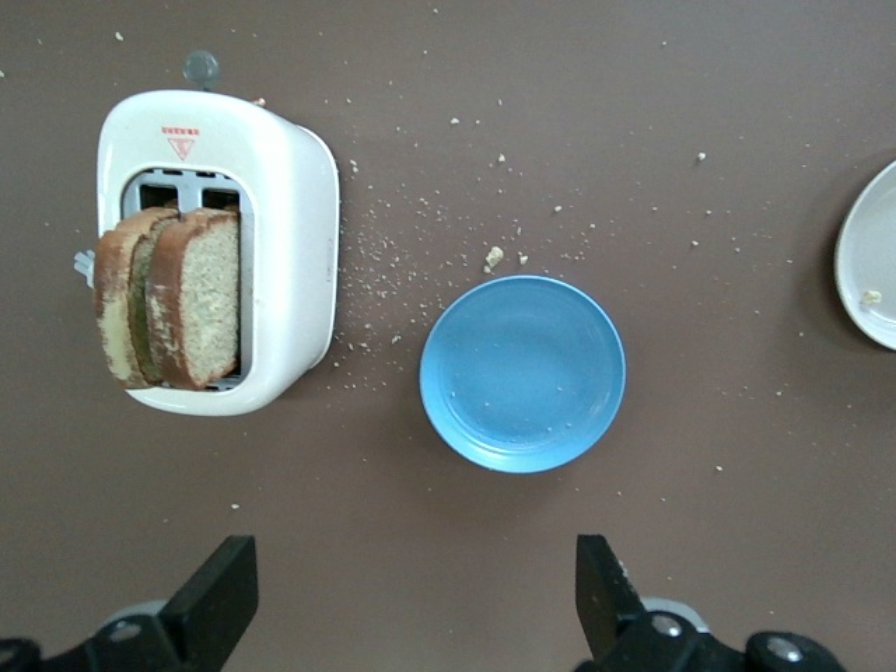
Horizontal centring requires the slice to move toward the right.
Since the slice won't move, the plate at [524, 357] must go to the left in the image to meet it.
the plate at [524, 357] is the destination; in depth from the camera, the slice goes farther
